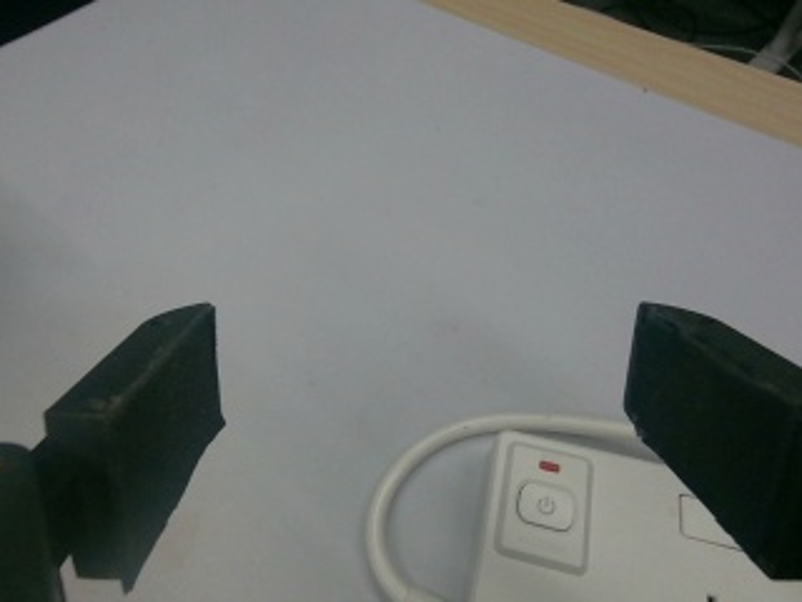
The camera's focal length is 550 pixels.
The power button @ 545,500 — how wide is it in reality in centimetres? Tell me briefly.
1.3 cm, roughly.
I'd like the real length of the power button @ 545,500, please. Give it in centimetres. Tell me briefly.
Best guess, 1.9 cm.
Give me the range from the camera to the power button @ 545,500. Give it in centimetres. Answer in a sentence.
The power button @ 545,500 sits about 17.8 cm away.
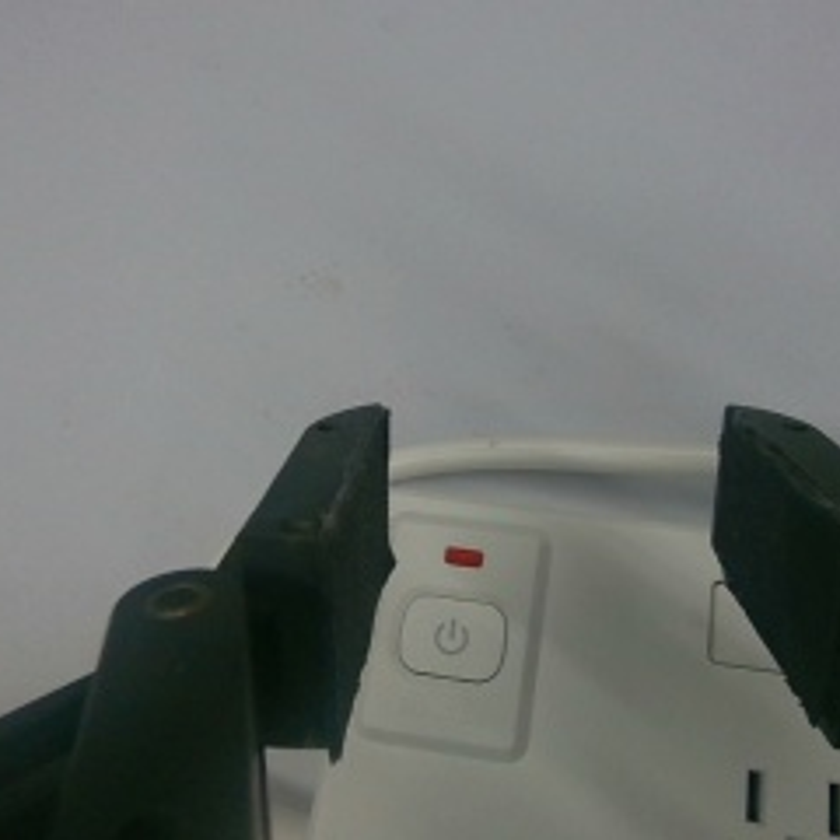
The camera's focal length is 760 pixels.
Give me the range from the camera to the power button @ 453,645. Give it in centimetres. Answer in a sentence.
The power button @ 453,645 sits about 12.4 cm away.
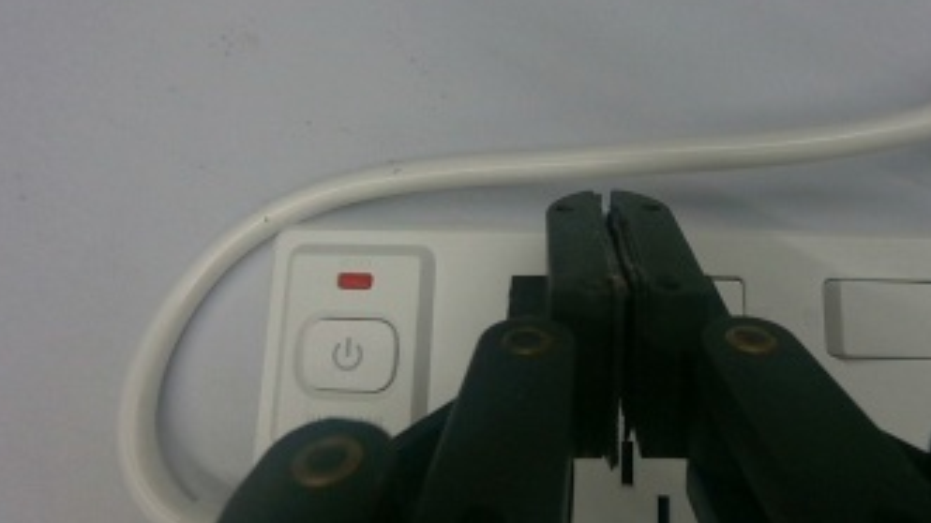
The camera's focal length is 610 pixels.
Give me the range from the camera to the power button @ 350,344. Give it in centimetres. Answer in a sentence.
The power button @ 350,344 sits about 10.9 cm away.
